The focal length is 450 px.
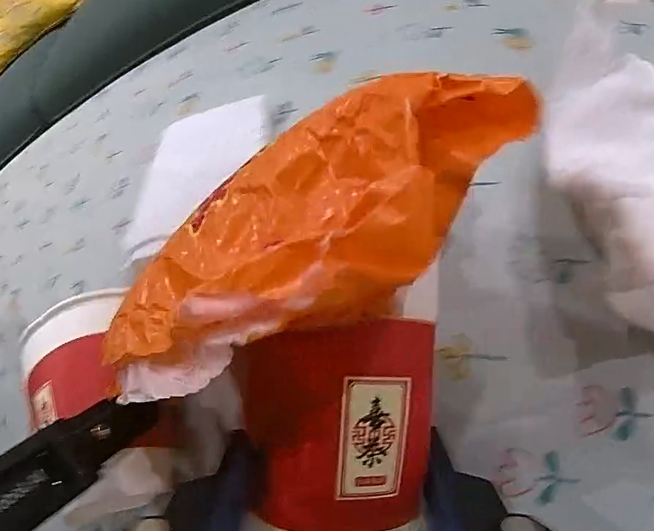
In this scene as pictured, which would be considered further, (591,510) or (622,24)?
(622,24)

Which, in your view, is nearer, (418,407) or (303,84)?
(418,407)

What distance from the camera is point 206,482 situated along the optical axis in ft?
0.301

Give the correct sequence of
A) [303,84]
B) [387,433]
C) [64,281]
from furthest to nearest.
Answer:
[64,281] → [303,84] → [387,433]

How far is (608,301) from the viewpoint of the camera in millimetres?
121

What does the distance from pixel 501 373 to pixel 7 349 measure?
12.70 inches

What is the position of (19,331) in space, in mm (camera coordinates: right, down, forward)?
(-220, 39, 270)

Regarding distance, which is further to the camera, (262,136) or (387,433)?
(262,136)

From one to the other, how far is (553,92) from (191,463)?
19.5 centimetres

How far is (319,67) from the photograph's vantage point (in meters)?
0.226

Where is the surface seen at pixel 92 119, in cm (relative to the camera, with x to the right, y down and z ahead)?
(-20.1, -13.3, 34.5)

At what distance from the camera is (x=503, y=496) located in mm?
112

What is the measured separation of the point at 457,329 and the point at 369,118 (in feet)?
0.261

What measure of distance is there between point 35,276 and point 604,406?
0.344 m

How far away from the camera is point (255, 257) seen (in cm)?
7.9

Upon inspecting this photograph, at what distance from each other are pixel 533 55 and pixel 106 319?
8.32 inches

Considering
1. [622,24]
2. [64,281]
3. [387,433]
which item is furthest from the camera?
[64,281]

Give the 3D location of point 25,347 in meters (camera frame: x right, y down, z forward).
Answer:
(-0.138, 0.032, 0.172)

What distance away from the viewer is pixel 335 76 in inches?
8.55

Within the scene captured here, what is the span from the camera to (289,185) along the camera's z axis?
0.086 m

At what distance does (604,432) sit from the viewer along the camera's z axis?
10.6 centimetres

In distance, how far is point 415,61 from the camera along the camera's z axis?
19.8 cm

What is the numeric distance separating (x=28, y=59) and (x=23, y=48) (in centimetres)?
9.8
